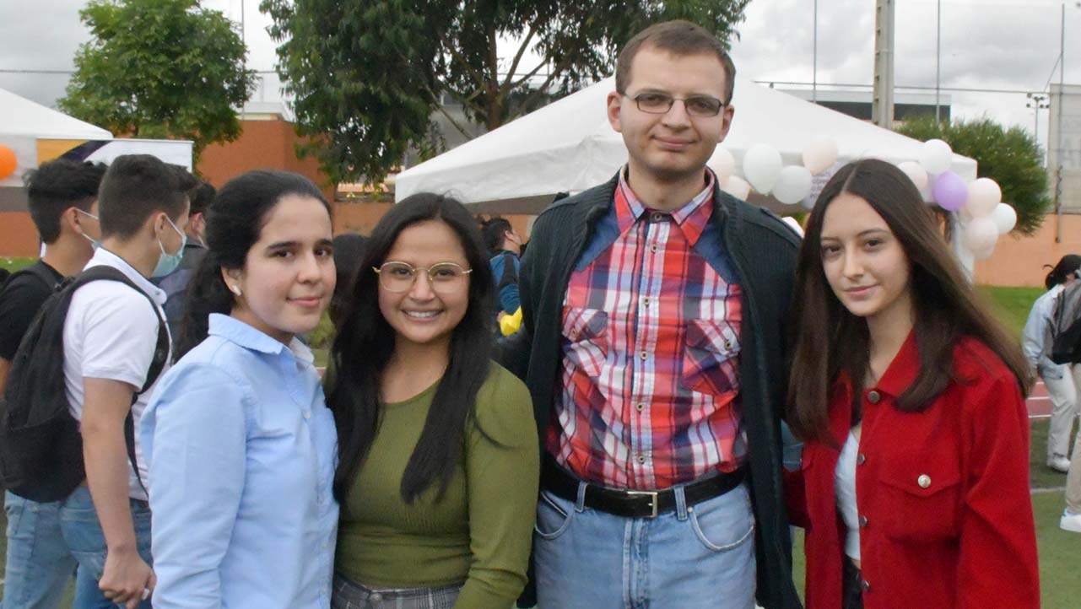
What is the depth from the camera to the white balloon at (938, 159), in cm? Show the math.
Opposite edges: (936, 138), (936, 176)
Actual span across the view ≈ 24.0 cm
Apparent span = 176 - 138 = 38 px
Focal length ≈ 950 px
Distance = focal length · actual span / apparent span = 950 · 24.0 / 38 = 600.0 cm
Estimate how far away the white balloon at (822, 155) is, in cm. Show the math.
Opposite edges: (802, 156), (838, 156)
Actual span across the view ≈ 22.2 cm
Apparent span = 838 - 802 = 36 px
Distance = focal length · actual span / apparent span = 950 · 22.2 / 36 = 585.8 cm
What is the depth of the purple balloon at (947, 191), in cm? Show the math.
Opposite edges: (949, 171), (949, 210)
Actual span across the view ≈ 26.2 cm
Apparent span = 210 - 171 = 39 px
Distance = focal length · actual span / apparent span = 950 · 26.2 / 39 = 638.2 cm
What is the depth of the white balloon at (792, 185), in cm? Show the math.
Opposite edges: (774, 185), (812, 185)
Actual span across the view ≈ 23.0 cm
Apparent span = 812 - 774 = 38 px
Distance = focal length · actual span / apparent span = 950 · 23.0 / 38 = 575.0 cm
